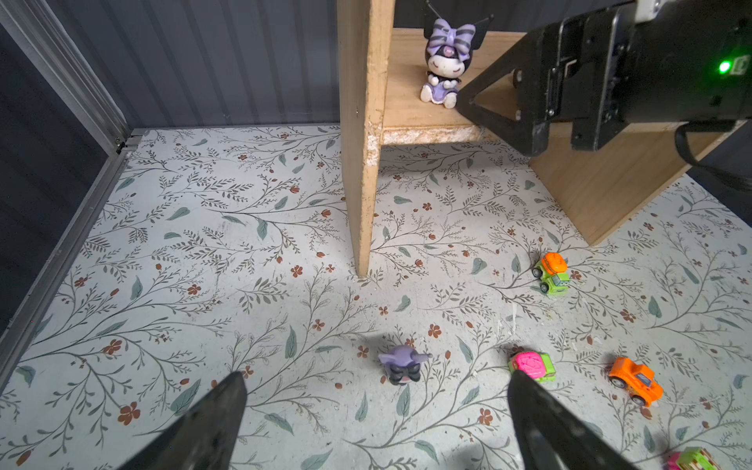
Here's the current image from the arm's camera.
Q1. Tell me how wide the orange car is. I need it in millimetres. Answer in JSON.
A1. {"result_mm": 33}

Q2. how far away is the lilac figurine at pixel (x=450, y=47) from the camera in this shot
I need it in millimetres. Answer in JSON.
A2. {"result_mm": 194}

